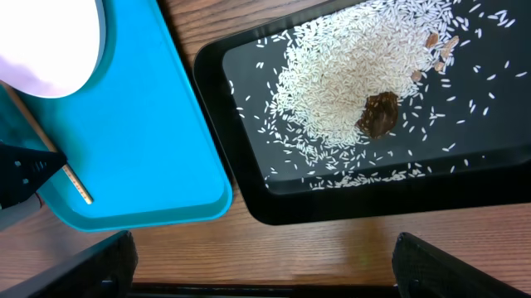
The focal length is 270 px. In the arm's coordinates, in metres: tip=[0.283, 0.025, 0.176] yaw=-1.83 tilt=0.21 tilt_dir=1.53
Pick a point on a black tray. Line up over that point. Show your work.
Black tray: pixel (283, 204)
Going straight down, the gripper lands at: (304, 99)
Error right in the image ≈ -0.014 m
Error up in the image ≈ -0.120 m
Image right, in the arm's axes = (cos(yaw), sin(yaw)) = (cos(-1.83), sin(-1.83)) = (-0.256, -0.967)
Image up, in the arm's axes = (-sin(yaw), cos(yaw)) = (0.967, -0.256)
Move = error right × image right + error up × image up = -0.014 × (-0.256, -0.967) + (-0.120) × (0.967, -0.256) = (-0.112, 0.044) m
Target = tip + move = (0.283, 0.025) + (-0.112, 0.044) = (0.171, 0.069) m
Length of the move = √((-0.112)² + 0.044²) = 0.120 m
Lined up before moving (within 0.02 m)? 0.120 ≥ 0.02, so no
